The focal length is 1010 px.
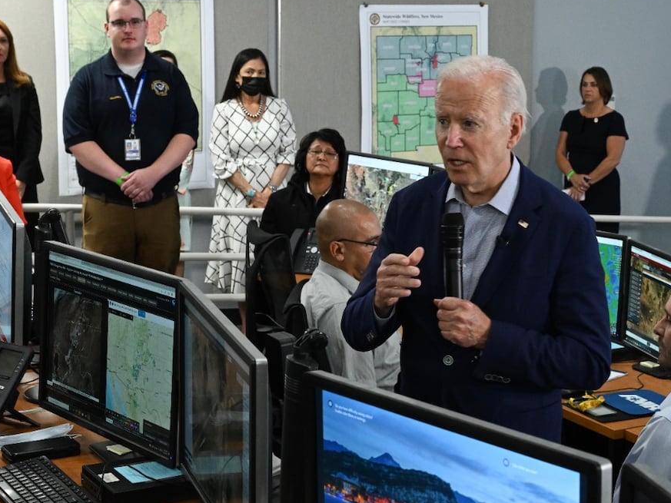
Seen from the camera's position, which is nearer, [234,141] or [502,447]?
[502,447]

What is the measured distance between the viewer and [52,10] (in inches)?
247

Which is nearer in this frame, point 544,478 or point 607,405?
point 544,478

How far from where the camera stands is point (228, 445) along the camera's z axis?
69.8 inches

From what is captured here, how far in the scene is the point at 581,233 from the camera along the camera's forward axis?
6.88 feet

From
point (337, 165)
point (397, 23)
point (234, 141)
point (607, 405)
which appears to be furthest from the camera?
point (397, 23)

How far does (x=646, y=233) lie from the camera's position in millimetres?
8101

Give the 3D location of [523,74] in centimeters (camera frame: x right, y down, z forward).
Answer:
(140, -132, 749)

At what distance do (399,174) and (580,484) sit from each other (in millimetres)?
3329

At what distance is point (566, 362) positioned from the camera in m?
2.05

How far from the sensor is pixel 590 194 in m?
7.28

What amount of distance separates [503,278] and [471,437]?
2.77 ft

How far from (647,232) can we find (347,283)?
5.55 metres

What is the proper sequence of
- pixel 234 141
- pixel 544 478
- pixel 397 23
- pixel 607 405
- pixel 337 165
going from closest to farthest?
pixel 544 478
pixel 607 405
pixel 337 165
pixel 234 141
pixel 397 23

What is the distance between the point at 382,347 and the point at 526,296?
40.5 inches

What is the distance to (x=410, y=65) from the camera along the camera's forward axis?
7178 mm

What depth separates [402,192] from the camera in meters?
2.31

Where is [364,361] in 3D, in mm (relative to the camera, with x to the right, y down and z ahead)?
(86, 324, 2966)

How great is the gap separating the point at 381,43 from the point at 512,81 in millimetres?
5120

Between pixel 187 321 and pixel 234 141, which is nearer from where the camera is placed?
pixel 187 321

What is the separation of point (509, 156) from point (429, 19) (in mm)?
5190

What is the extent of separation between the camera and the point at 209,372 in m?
1.87

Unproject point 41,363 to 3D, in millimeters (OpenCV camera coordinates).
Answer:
(-733, 280, 2512)
